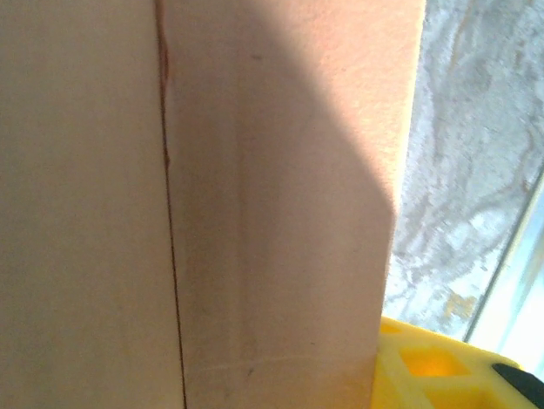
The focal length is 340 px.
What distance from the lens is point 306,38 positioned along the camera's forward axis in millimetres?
49

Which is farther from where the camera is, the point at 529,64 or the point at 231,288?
the point at 529,64

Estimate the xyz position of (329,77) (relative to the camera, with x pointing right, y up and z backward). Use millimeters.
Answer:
(9, 19, -51)

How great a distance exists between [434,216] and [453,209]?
0.011 m

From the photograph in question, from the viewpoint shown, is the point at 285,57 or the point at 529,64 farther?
the point at 529,64

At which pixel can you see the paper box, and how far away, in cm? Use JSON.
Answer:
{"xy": [253, 213], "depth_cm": 5.7}

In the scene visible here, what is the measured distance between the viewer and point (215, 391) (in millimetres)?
67

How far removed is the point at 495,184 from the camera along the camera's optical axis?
0.583 feet

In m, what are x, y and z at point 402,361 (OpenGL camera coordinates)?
(0.025, -0.031, -0.066)

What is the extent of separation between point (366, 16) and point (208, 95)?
0.025 meters

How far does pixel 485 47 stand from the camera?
0.163m

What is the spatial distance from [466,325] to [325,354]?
0.564 ft

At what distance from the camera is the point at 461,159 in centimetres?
17.5

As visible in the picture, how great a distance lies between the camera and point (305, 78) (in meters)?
0.050

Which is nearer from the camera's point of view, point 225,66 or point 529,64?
point 225,66

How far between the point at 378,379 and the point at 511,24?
17.9cm

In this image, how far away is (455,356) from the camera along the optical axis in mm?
67

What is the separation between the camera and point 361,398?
0.229 feet
